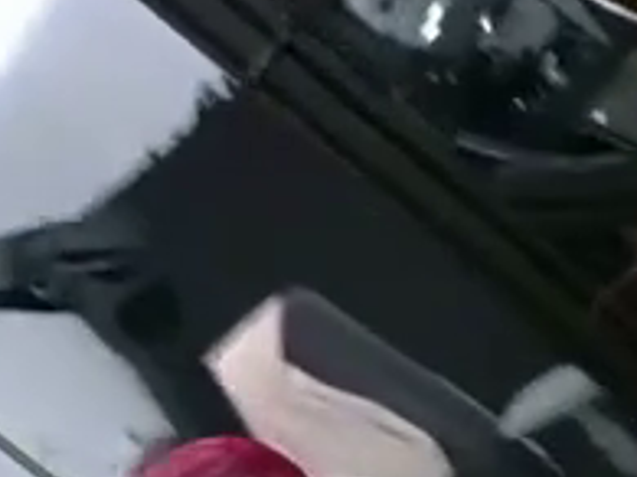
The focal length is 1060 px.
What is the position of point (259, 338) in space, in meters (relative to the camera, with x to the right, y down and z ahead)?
(-0.099, 0.163, 1.729)

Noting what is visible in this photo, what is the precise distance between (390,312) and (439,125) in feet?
4.598

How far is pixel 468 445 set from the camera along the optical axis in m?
1.715

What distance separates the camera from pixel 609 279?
480mm

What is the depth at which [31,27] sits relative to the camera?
10.183 feet

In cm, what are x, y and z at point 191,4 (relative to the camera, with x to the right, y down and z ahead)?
(-6.2, -11.0, 51.3)

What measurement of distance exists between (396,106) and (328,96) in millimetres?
31

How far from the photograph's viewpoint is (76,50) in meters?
3.117

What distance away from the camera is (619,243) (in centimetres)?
47.1

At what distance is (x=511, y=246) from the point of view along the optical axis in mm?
488

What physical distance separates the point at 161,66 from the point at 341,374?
1.644m

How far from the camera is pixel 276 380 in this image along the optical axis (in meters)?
1.708

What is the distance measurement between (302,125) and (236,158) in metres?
2.501

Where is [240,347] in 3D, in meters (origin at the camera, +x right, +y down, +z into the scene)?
(-0.130, 0.178, 1.721)

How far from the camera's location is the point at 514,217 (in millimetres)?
484

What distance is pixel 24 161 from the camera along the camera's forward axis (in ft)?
10.269
